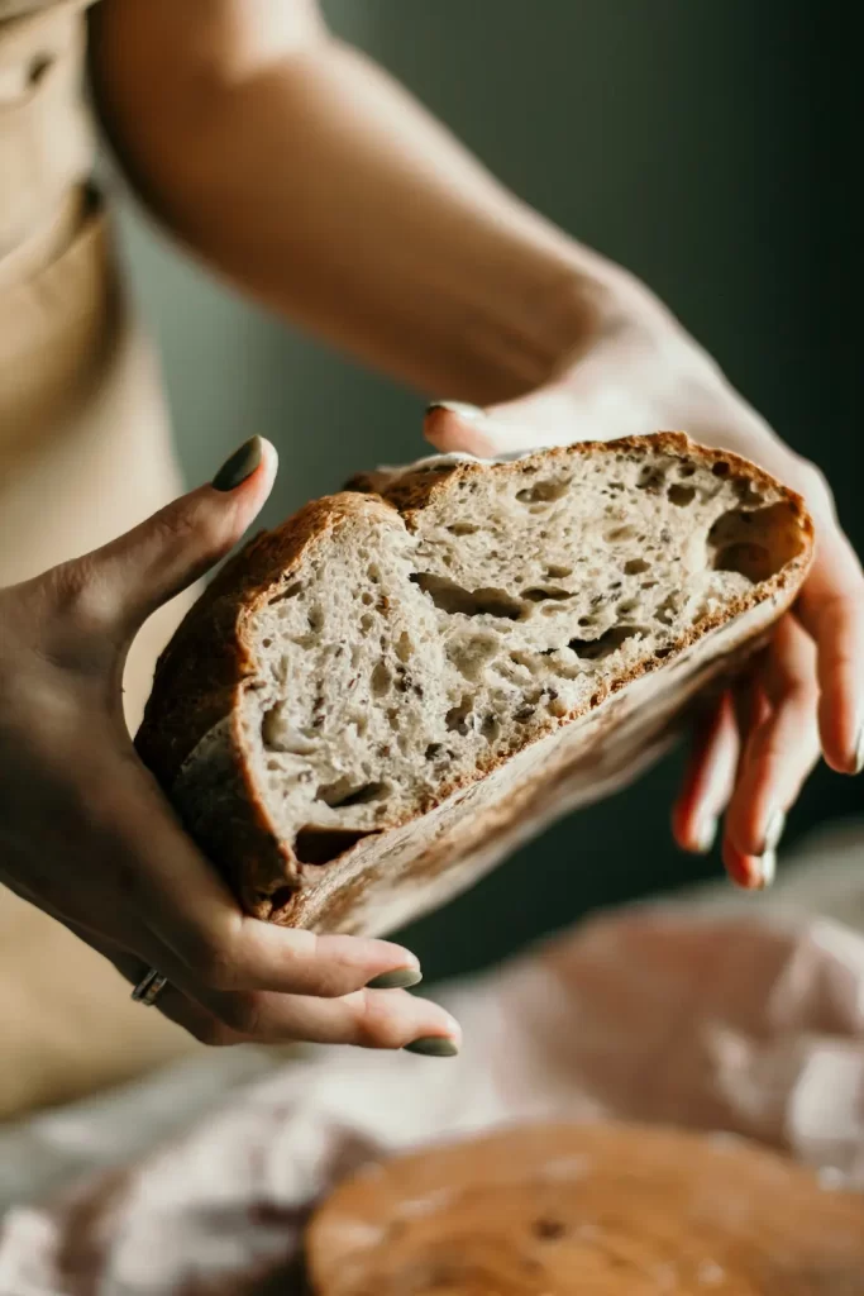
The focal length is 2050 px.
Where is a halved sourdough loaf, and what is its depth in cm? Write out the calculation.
Pixel: (459, 666)
Endpoints: (178, 811), (786, 490)
Size in the image = √((786 - 178)² + (811 - 490)²) = 688 px
Actual size ≈ 19.5 cm
Depth = focal length · actual size / size in the image = 2050 · 19.5 / 688 = 58.1 cm
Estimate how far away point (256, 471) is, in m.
0.548
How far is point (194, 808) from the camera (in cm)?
54.9
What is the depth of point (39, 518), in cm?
74.7
